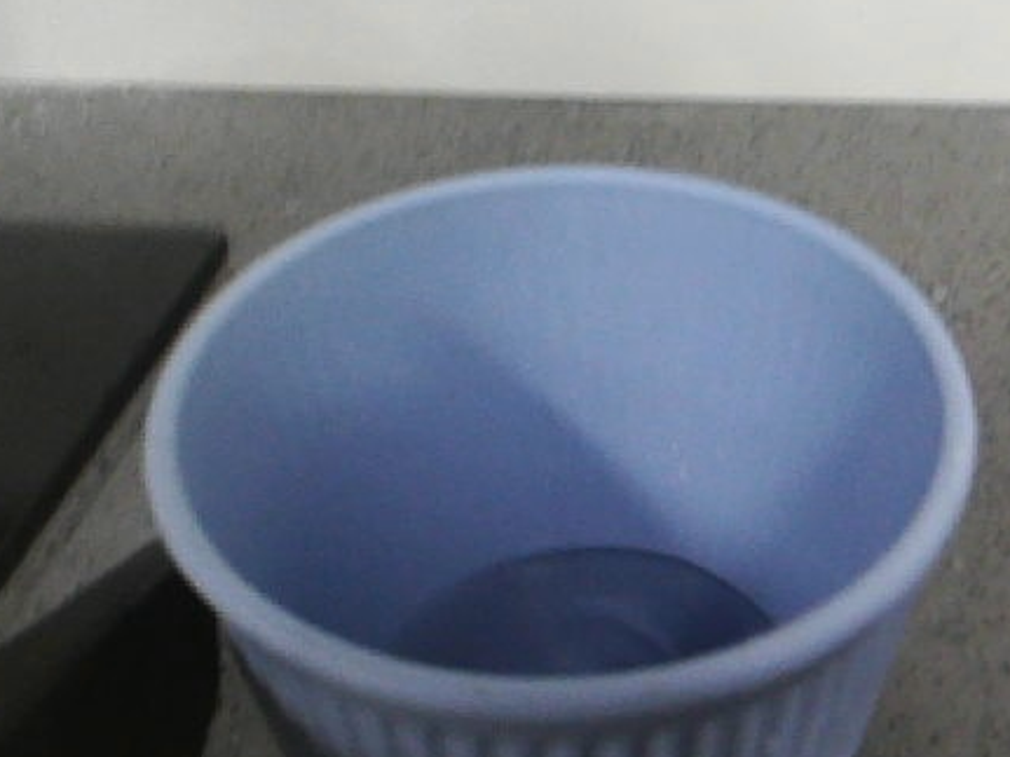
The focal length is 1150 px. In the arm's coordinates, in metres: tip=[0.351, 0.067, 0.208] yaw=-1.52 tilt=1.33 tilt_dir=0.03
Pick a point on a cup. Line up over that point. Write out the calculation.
Cup: at (483, 371)
Going straight down, the gripper lands: below the image
Gap right in the image ≈ -0.024 m
Gap up in the image ≈ 0.049 m
Image right, in the arm's axes = (cos(yaw), sin(yaw)) = (cos(-1.52), sin(-1.52)) = (0.051, -0.999)
Image up, in the arm's axes = (-sin(yaw), cos(yaw)) = (0.999, 0.051)
Move = gap right · image right + gap up · image up = -0.024 · (0.051, -0.999) + 0.049 · (0.999, 0.051) = (0.048, 0.026) m
New position = tip + move = (0.351, 0.067) + (0.048, 0.026) = (0.399, 0.093) m
Distance to move = √(0.048² + 0.026²) = 0.055 m
Lined up to begin with (within 0.02 m)? 0.055 ≥ 0.02, so no
